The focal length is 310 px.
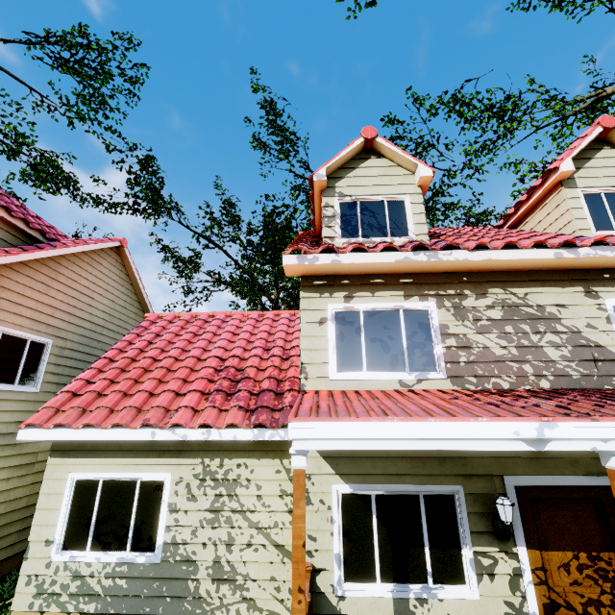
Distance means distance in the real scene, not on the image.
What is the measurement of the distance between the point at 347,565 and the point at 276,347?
4532 millimetres

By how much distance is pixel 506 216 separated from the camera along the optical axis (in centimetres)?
807

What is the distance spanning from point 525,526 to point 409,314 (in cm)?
358

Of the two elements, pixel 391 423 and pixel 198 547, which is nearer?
pixel 391 423

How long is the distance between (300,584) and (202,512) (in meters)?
3.38

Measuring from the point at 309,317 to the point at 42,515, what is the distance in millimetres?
6153

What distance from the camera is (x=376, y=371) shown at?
5.42 m

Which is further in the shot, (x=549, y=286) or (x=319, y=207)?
(x=319, y=207)

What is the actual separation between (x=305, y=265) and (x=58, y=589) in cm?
707

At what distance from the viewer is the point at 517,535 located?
4480 mm

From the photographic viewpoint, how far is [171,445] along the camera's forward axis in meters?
5.98

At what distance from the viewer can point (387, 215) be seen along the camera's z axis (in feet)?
21.0

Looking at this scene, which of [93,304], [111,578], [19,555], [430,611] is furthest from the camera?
[93,304]

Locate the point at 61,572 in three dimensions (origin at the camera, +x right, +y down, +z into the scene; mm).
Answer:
(-4298, 4634, 5383)

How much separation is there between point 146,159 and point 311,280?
1808 cm

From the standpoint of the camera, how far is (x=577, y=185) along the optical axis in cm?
637

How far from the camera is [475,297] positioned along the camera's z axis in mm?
5719

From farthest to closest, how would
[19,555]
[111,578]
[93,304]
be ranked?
[93,304]
[19,555]
[111,578]

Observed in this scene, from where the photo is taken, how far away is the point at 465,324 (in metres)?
5.56

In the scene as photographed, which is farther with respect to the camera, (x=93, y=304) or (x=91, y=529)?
(x=93, y=304)

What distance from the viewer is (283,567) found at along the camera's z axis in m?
5.25

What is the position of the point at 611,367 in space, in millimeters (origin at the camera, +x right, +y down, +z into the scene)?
(5135, 1014, 5191)

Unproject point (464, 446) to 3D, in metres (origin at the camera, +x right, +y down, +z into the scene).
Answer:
(1.61, 1.42, 3.15)
